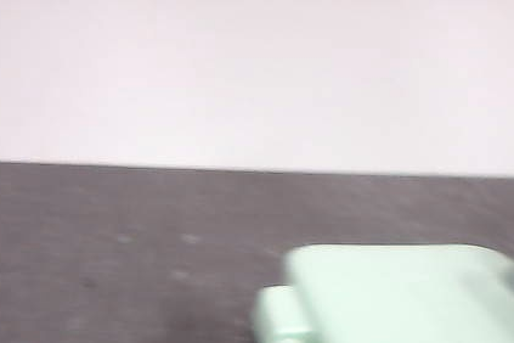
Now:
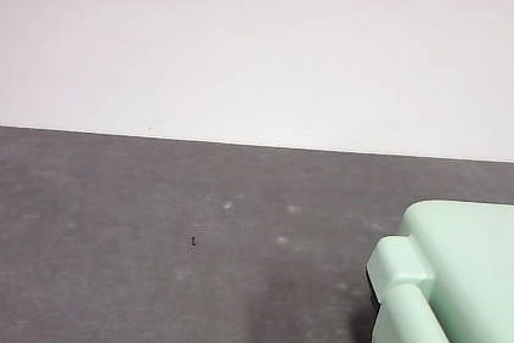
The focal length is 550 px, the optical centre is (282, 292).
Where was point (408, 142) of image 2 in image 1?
[302, 159]
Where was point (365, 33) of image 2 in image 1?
[252, 57]
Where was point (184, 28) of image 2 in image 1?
[66, 53]
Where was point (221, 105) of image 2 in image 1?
[113, 128]
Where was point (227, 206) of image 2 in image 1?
[122, 239]
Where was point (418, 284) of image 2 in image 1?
[299, 337]
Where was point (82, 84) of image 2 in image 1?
out of view
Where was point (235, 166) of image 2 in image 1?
[130, 192]
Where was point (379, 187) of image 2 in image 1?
[275, 209]
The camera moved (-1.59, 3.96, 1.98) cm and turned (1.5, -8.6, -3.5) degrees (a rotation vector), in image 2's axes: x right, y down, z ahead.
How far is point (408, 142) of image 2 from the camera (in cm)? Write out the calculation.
Match in image 1: (302, 159)
Lens distortion: small
Without the rotation = (302, 159) rotated by (-1.5, 8.6, 3.5) degrees = (393, 176)
Parallax in y = 176 - 142 = 34 px
Pixels from centre = 176 - 292 = -116 px
Depth = (focal length * move down - pixels from centre * move ahead) / parallax = (550 * 3.96 - (-116) * 1.98) / 34 = (2178 - (-229.68)) / 34 = 2407.68 / 34 = 70.8 cm
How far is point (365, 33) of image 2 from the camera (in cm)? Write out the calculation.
Match in image 1: (252, 57)
Lens distortion: small
Without the rotation = (252, 57) rotated by (-1.5, 8.6, 3.5) degrees = (349, 74)
Parallax in y = 74 - 33 = 41 px
Pixels from centre = 74 - 292 = -218 px
Depth = (focal length * move down - pixels from centre * move ahead) / parallax = (550 * 3.96 - (-218) * 1.98) / 41 = (2178 - (-431.64)) / 41 = 2609.64 / 41 = 63.6 cm
